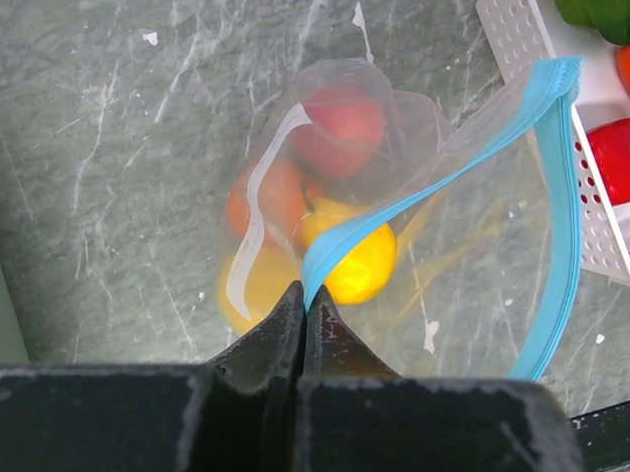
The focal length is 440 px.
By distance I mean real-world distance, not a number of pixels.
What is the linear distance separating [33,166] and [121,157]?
0.231 feet

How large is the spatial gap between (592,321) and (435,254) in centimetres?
17.8

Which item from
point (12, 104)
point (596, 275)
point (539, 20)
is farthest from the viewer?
point (596, 275)

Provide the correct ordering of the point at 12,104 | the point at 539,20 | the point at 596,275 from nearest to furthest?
the point at 539,20
the point at 12,104
the point at 596,275

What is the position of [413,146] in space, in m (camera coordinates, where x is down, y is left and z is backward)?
(-0.081, -0.089, -0.387)

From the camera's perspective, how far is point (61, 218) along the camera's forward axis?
0.369 metres

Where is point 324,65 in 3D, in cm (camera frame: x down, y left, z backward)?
(-14.8, -0.8, -37.8)

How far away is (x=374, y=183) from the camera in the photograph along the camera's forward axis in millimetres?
383

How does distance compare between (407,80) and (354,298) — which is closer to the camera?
(354,298)

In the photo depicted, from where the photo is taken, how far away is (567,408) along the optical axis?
1.383 feet

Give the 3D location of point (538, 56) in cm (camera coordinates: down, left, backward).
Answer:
(-13.9, -17.3, -32.9)

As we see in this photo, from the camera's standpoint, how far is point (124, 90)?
0.367 metres

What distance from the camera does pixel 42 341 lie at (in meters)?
0.374

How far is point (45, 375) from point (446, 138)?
1.281 ft

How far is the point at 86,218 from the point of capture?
1.216 feet

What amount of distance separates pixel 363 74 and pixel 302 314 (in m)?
0.315

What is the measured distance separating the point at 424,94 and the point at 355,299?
0.647 ft

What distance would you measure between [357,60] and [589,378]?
1.257ft

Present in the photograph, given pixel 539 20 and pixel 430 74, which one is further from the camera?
pixel 430 74

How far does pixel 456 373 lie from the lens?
0.409 metres

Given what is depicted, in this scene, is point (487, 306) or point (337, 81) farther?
point (487, 306)

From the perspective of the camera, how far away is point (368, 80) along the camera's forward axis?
1.237 feet

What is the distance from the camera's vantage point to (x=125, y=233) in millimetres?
374
